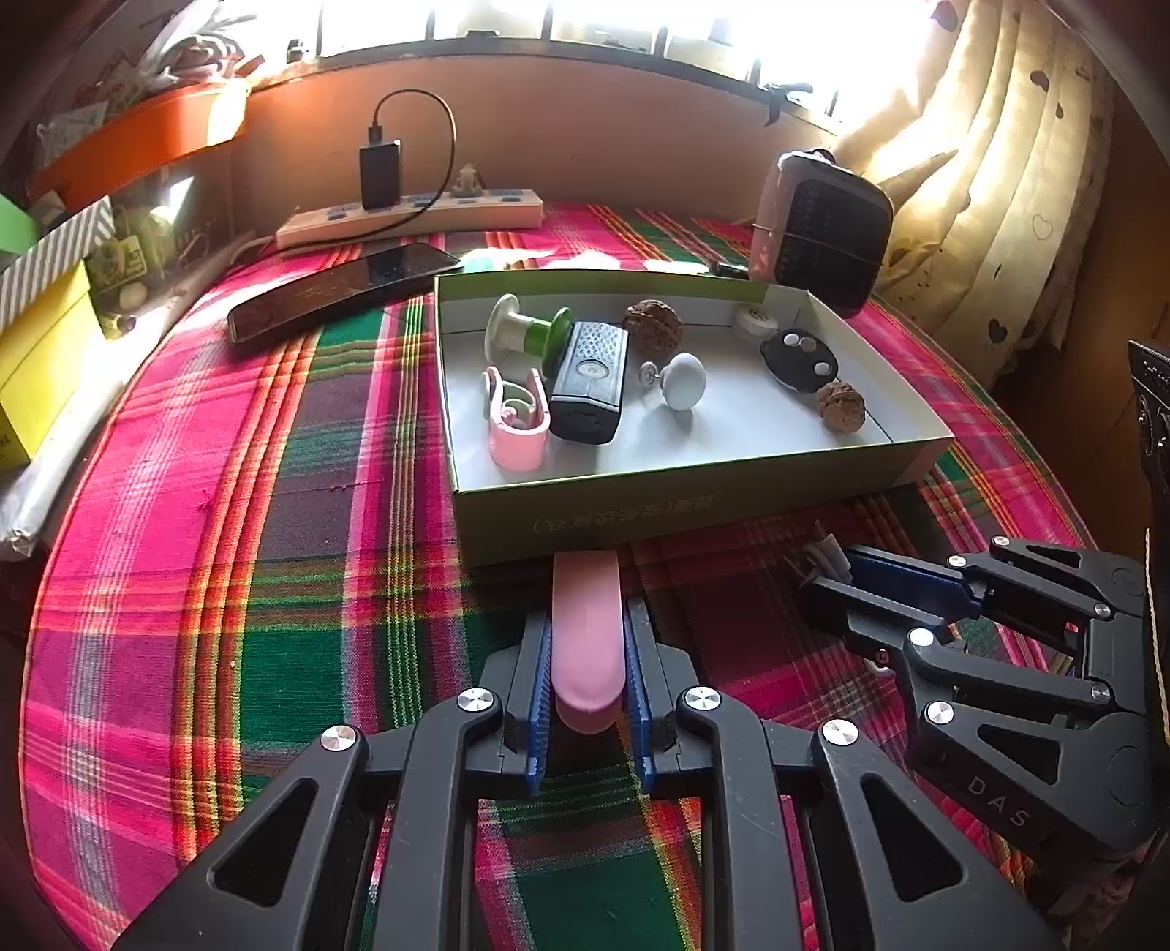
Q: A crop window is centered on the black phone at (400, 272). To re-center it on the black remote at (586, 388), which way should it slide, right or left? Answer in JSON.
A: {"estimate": "right"}
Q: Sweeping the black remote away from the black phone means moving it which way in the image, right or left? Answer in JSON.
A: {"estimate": "right"}
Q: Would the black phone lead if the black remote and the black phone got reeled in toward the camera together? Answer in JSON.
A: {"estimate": "no"}
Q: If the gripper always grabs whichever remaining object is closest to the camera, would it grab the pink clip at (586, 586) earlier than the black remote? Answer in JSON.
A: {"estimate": "yes"}
